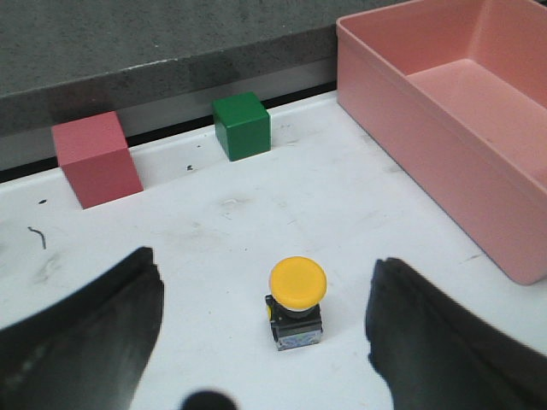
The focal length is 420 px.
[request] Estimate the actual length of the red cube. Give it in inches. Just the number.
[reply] 3.2
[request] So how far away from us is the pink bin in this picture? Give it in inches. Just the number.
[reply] 22.0
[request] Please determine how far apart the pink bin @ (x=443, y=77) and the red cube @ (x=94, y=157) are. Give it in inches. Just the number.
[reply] 17.4
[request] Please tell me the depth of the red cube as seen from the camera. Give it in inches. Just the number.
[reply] 14.6
